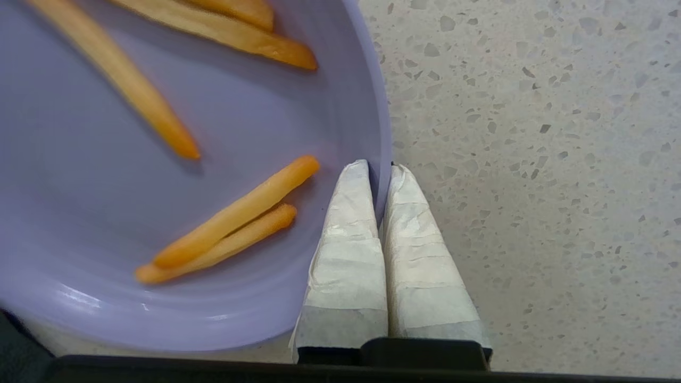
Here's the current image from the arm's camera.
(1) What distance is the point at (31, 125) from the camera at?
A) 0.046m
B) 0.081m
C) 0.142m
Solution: C
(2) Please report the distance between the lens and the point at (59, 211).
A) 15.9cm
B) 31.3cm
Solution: A
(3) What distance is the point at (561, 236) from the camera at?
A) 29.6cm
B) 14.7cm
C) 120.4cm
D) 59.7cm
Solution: B
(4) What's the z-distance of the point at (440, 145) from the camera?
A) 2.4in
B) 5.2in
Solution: B
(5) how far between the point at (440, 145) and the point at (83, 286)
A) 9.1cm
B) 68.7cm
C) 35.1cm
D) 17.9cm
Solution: D
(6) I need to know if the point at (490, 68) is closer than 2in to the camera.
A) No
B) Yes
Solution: A
